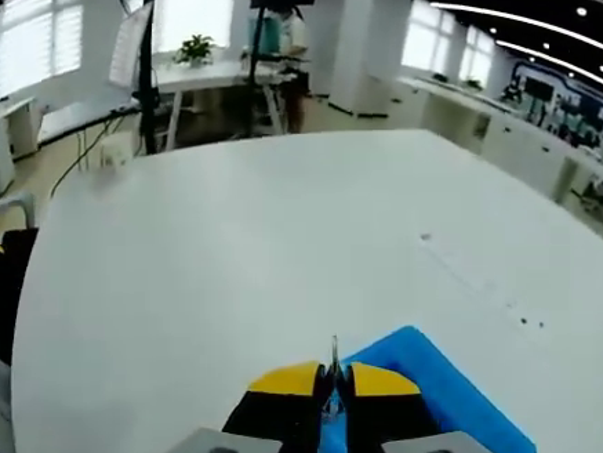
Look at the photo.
> Determine whether the spot at pixel (428,86) or the spot at pixel (360,318) is closer to the camera.
spot at pixel (360,318)
> If I'm looking through this camera, how far away is the spot at pixel (135,359)? Report lengths in cm. Just the number.
22.4
> What is the depth value of the spot at pixel (487,323)? Report lengths in cm. Just the number.
28.2
> What is the distance between the camera and the spot at pixel (369,171)? Report lengths in cm. Just the number.
59.7
> Give an estimate of the distance between the spot at pixel (135,359) and the spot at pixel (369,171). Report lengths in cm. Just the number.
53.6
> In this picture, how far from the camera is the spot at pixel (490,216)? Report lengths in cm. Just the number.
49.5
